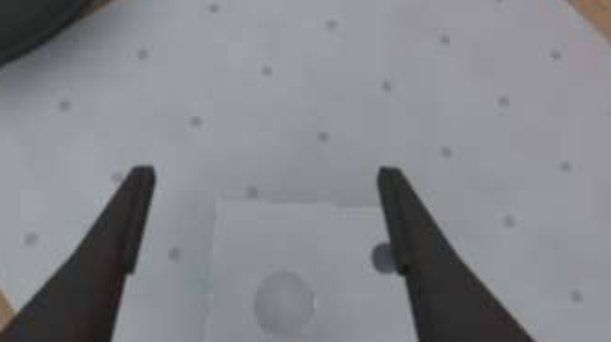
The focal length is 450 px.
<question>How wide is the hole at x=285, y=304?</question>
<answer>3 cm</answer>
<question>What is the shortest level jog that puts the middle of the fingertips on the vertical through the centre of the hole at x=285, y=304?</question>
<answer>5 cm</answer>
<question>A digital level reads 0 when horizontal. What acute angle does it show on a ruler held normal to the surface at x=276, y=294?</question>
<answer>90°</answer>
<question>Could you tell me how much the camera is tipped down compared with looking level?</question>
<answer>76°</answer>
